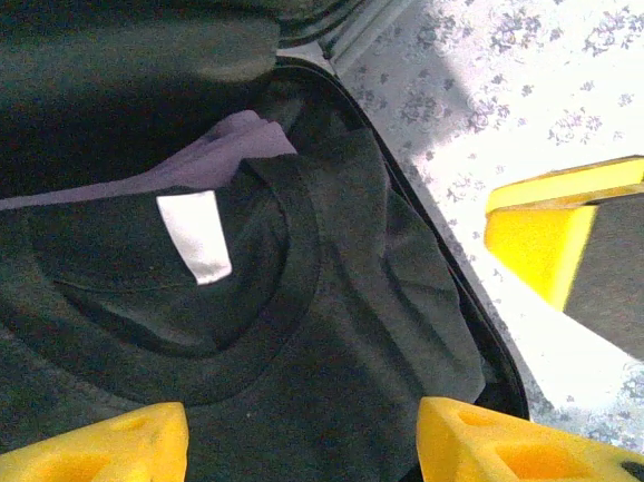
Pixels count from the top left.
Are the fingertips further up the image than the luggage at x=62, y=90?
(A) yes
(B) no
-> (B)
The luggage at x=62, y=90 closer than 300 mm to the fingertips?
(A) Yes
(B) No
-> (A)
